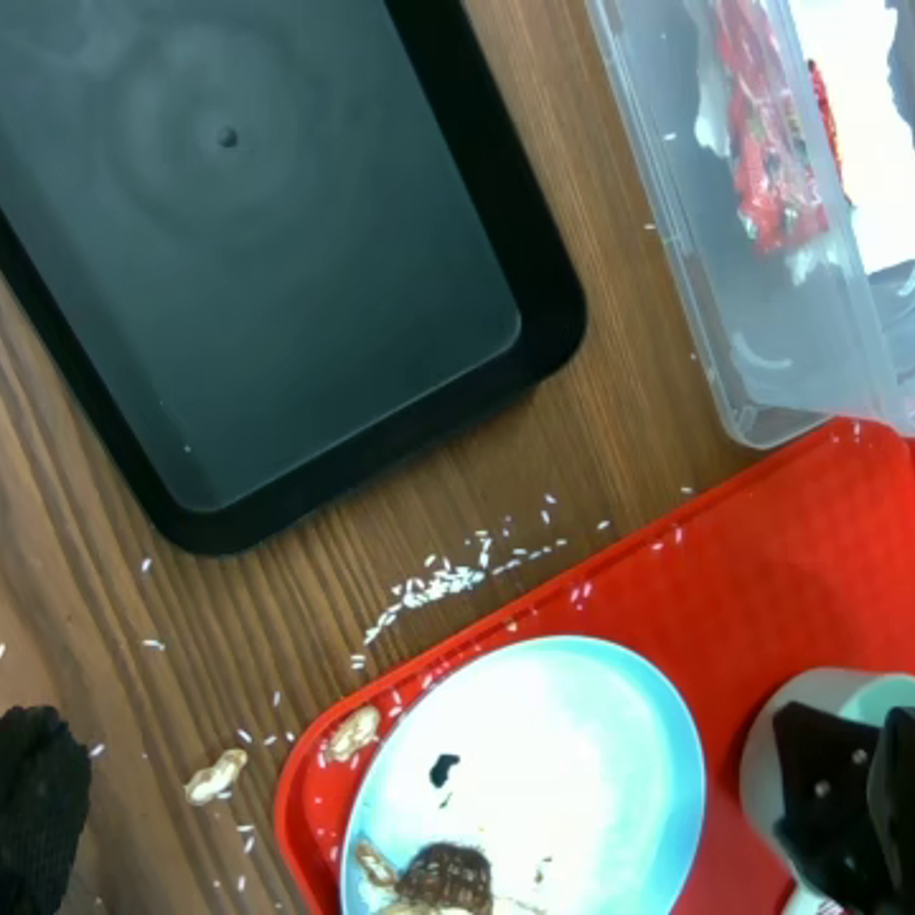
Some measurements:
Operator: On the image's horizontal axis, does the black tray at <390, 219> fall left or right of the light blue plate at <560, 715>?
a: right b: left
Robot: b
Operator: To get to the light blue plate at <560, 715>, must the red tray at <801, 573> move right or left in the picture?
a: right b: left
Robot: b
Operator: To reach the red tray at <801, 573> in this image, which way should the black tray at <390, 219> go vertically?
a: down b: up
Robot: a
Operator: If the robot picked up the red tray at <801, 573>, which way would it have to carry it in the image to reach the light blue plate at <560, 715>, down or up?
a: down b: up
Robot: a
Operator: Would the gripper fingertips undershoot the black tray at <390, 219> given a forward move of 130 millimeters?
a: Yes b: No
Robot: a
